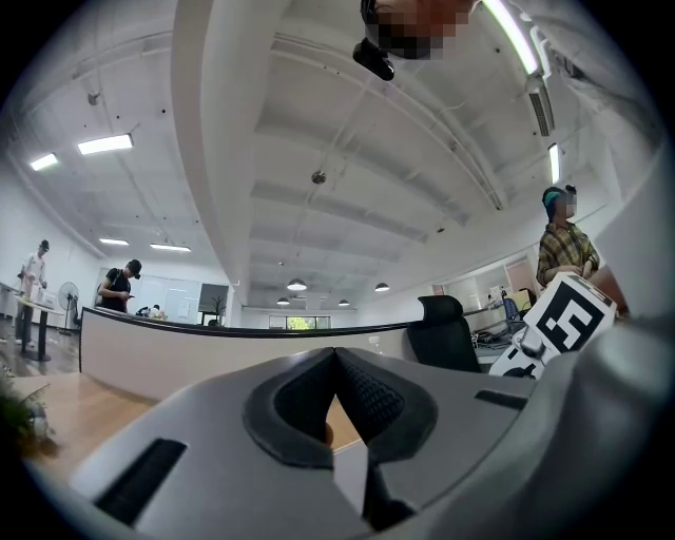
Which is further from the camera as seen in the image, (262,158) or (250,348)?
(262,158)

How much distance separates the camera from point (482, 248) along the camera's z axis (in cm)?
350.9

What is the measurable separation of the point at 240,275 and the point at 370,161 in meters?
4.01

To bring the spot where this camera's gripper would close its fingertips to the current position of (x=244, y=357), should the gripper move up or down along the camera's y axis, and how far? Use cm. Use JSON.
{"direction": "down", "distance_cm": 22.7}

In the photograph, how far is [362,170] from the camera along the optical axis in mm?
2635

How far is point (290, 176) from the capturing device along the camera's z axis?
2690 millimetres

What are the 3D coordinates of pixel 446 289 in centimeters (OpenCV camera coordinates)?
(417.0, 64.6, 518.8)

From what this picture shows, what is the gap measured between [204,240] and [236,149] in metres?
3.12

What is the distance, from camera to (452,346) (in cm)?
72.4

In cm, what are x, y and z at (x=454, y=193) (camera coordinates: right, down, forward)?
(282.7, -186.0, 302.1)

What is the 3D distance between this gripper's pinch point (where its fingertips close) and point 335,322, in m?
6.55

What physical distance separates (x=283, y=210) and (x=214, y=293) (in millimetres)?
3002

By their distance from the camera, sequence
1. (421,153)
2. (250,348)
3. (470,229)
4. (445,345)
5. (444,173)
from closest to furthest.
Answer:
1. (250,348)
2. (445,345)
3. (421,153)
4. (444,173)
5. (470,229)

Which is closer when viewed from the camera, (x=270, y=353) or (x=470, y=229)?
(x=270, y=353)

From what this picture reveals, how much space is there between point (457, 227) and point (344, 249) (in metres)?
3.64

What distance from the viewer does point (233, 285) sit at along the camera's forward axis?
3.69 meters

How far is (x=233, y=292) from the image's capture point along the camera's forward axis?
420.8 centimetres

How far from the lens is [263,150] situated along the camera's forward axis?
2.10m

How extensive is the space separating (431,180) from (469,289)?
4.06 meters

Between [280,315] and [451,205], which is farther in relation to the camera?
[280,315]

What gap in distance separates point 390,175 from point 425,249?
10.474 ft

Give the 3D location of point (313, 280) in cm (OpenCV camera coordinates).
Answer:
(-82.3, 31.9, 637.2)

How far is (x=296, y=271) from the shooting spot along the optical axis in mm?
5779

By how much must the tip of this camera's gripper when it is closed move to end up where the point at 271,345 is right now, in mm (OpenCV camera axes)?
(-223, 200, 391)

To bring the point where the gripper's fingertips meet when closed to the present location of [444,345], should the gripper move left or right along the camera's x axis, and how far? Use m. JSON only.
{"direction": "right", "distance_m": 0.587}

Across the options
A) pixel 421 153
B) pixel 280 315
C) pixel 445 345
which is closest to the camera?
pixel 445 345

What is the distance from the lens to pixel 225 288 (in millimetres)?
4031
